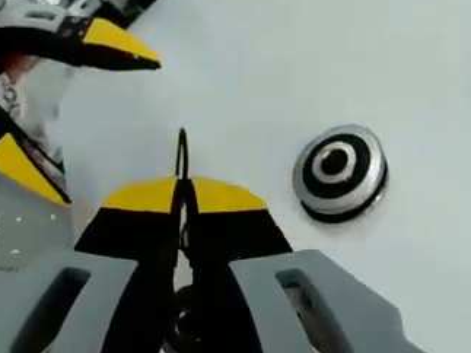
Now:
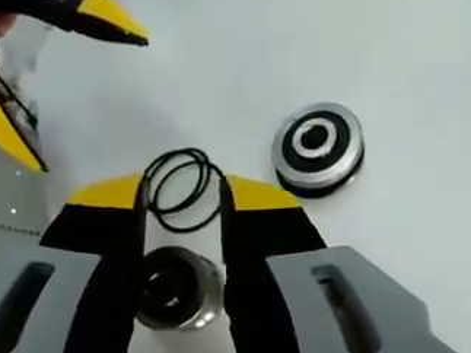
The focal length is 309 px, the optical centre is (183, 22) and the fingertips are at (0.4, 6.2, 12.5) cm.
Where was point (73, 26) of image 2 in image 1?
[83, 61]
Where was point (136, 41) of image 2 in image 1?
[148, 66]
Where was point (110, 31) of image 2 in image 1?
[119, 58]
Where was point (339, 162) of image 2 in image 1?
[361, 185]
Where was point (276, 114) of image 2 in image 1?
[294, 141]
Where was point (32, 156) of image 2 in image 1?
[59, 194]
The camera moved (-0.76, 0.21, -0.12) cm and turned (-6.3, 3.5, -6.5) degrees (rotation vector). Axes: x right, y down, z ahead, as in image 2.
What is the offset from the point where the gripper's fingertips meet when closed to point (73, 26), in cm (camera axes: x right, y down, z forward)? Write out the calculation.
In image 1: (83, 61)
Lens distortion: small
Corrected for the turn = (83, 61) rotated by (6.3, -3.5, 6.5) degrees = (60, 15)
Parallax in x = 60 - 73 = -13 px
Pixels from centre = 60 - 183 = -123 px
Depth = (focal length × move right - pixels from centre × move ahead) / parallax = (309 × (-0.76) - (-123) × (-0.12)) / (-13) = (-234.84 - 14.76) / (-13) = -249.6 / (-13) = 19.2 cm
Right of the camera ≈ -7.1 cm
Down from the camera ≈ 0.3 cm
Offset = (right, down, depth) - fingertips = (-7.1, 0.3, 19.2) - (0.4, 6.2, 12.5) = (-7.5, -5.9, 6.7) cm
If I closed now, would that point be between the fingertips? no
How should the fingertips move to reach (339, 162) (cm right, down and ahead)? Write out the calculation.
In image 1: (361, 185)
Lens distortion: too large to triangulate
Depth by eye ≈ 10.7 cm
Right of the camera ≈ 6.5 cm
Down from the camera ≈ 5.8 cm
Offset = (right, down, depth) - fingertips = (6.5, 5.8, 10.7) - (0.4, 6.2, 12.5) = (6.1, -0.4, -1.8) cm
If I closed now, would that point be between the fingertips? no
